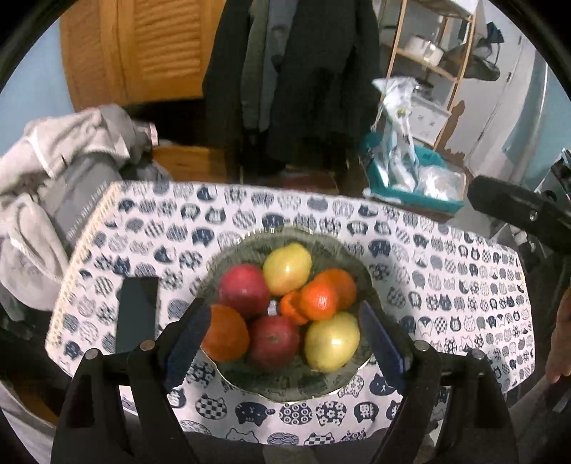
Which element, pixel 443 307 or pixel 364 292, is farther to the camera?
pixel 443 307

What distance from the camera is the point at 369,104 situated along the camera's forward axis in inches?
18.51

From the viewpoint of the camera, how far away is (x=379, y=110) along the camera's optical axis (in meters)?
0.435

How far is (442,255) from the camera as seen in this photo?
390mm

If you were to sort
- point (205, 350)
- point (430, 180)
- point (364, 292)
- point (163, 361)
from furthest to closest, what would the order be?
point (430, 180)
point (364, 292)
point (205, 350)
point (163, 361)

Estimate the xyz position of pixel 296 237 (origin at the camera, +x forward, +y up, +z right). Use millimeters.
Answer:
(358, 5, 20)

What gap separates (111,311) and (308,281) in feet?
1.081

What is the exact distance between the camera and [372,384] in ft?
0.777

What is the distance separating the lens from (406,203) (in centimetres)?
53.9

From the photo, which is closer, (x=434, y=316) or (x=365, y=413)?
(x=365, y=413)

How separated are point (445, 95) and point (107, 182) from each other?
1199 millimetres

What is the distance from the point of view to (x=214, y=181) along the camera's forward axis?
32.51 inches

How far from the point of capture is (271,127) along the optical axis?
0.498 m

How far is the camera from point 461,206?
53.8cm

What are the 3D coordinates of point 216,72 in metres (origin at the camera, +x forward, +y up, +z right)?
(0.415, 0.428, -0.170)

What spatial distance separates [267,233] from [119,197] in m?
0.333

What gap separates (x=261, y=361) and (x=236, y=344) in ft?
0.151
